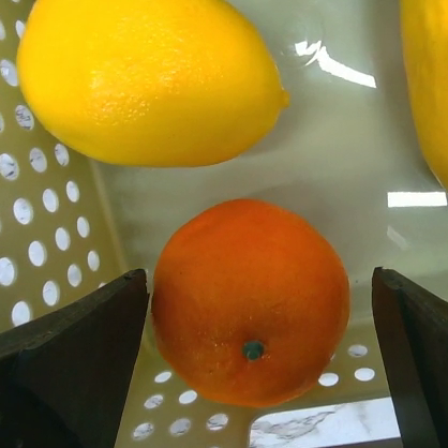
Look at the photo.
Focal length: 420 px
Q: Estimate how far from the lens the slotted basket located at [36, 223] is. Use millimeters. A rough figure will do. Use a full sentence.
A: The range from the camera to the slotted basket located at [36, 223] is 142 millimetres.
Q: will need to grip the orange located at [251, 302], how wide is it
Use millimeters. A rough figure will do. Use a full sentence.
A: The span of the orange located at [251, 302] from edge to edge is 66 millimetres.
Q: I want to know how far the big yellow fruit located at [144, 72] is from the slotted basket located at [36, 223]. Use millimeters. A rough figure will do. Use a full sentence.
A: Going straight from the big yellow fruit located at [144, 72] to the slotted basket located at [36, 223] covers 67 millimetres.
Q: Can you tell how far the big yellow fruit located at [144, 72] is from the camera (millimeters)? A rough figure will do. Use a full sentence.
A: The big yellow fruit located at [144, 72] has a depth from the camera of 116 millimetres.
